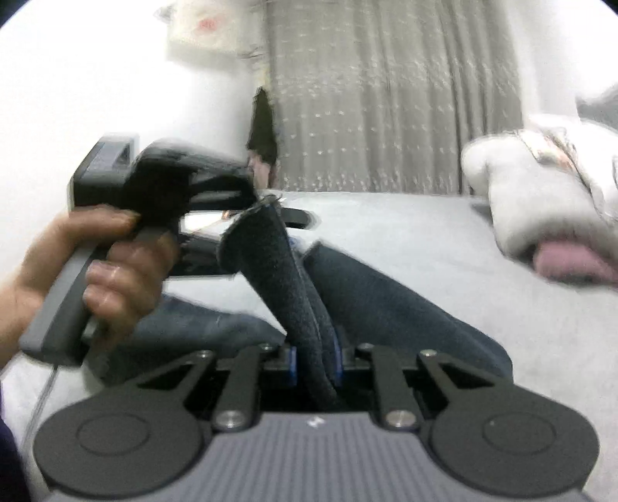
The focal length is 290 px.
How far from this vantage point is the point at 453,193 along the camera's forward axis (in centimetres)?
219.6

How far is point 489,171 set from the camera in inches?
26.93

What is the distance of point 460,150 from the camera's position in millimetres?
2033

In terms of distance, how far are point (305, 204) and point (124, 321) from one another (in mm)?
1229

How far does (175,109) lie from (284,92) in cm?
113.3

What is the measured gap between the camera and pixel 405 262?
60.5cm

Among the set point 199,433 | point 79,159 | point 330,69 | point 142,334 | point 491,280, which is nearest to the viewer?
point 199,433

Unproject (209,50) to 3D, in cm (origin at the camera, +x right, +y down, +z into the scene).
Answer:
(-95.0, -196.0, 190.1)

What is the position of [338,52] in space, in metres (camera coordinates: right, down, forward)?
(0.212, -1.999, 2.104)

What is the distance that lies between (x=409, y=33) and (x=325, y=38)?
80.0 cm

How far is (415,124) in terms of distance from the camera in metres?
2.11

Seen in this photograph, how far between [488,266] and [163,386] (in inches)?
25.24

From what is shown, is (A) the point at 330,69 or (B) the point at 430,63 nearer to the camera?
(B) the point at 430,63

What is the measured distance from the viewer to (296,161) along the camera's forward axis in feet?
8.79

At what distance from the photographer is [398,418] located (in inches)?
2.19

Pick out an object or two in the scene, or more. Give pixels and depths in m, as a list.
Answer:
- bed [406,232]: 0.819 m
- pillows [541,193]: 0.473 m

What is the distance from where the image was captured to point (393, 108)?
6.972 feet

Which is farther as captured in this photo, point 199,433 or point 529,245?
point 529,245
